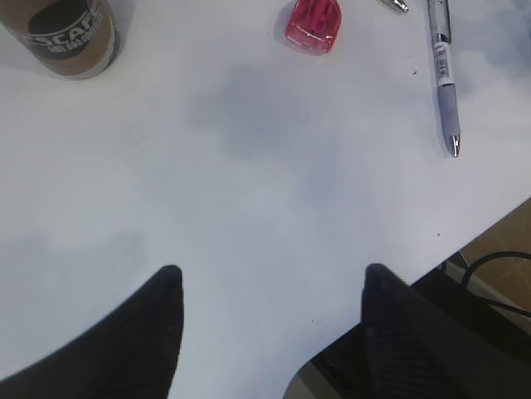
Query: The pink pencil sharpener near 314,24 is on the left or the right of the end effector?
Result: right
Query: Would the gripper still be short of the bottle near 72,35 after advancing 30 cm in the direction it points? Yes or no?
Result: no
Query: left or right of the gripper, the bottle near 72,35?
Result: left
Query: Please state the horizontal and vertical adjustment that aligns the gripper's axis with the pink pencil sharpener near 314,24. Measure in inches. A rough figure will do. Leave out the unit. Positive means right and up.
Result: [1, 3]
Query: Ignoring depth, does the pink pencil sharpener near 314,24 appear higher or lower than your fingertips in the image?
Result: higher
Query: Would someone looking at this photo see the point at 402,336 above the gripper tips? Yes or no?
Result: no
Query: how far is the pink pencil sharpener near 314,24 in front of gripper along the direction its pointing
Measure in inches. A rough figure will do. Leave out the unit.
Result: 9
